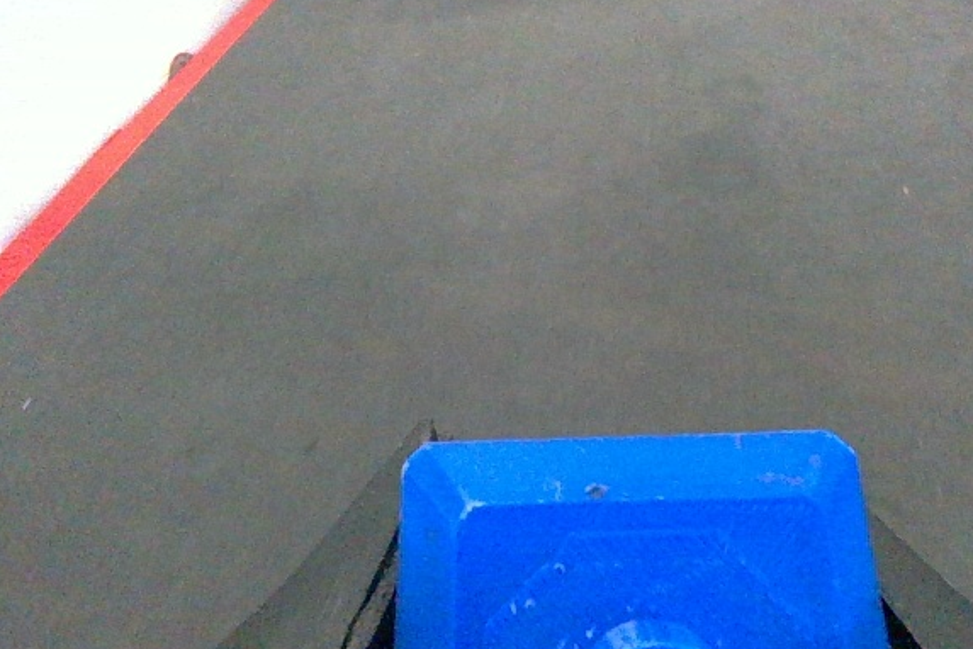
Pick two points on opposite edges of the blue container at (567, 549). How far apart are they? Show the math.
True span ≈ 4.6 cm
Edge pixels: (401, 549), (870, 549)
Apparent span = 870 - 401 = 469 px
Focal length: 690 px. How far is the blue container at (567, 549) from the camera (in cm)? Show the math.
Distance = focal length * true span / apparent span = 690 * 4.6 / 469 = 6.8 cm
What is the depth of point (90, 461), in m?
0.380
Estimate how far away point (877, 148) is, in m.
0.517
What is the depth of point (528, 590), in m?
0.063
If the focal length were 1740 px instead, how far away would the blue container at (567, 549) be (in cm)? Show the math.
Distance = focal length * true span / apparent span = 1740 * 4.6 / 469 = 17.1 cm
